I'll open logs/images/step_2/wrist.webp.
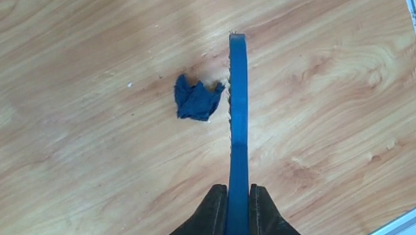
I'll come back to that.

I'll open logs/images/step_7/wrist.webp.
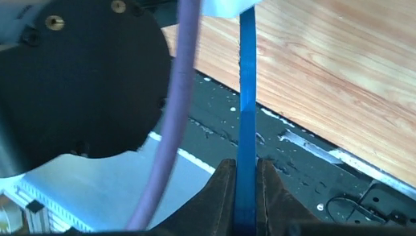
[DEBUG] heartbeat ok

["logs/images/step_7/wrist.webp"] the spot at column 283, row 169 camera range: 379 mm
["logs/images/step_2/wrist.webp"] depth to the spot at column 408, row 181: 386 mm
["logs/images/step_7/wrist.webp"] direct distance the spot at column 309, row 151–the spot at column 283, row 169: 37 mm
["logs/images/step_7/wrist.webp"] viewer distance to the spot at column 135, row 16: 118 mm
